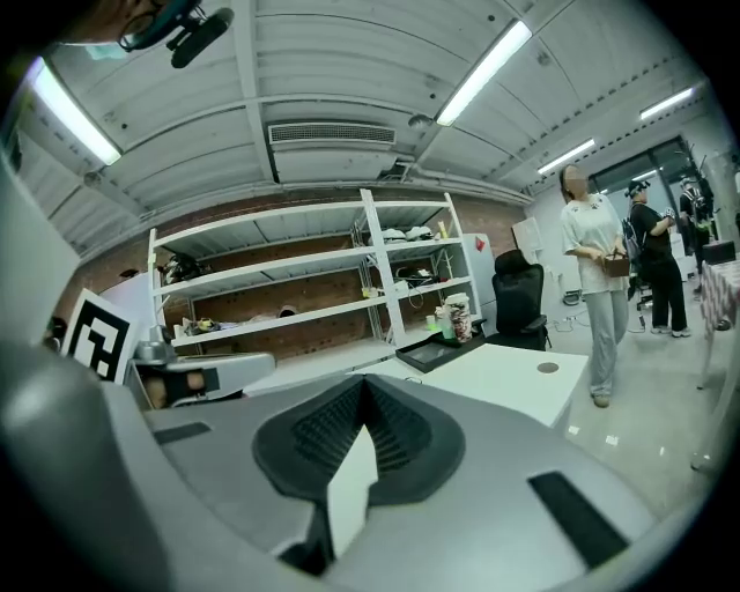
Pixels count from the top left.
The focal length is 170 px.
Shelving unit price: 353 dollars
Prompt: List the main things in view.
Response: There are white shelves, an office chair, a white desk, a black tray, a black-and-white marker, ceiling lights and several people.

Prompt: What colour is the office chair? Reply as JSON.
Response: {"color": "black"}

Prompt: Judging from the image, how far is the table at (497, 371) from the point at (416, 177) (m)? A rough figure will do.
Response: 2.5 m

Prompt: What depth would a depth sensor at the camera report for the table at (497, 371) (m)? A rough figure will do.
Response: 0.4 m

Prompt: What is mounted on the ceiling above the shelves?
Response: A long vent or air-conditioning unit

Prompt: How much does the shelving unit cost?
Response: 353 dollars

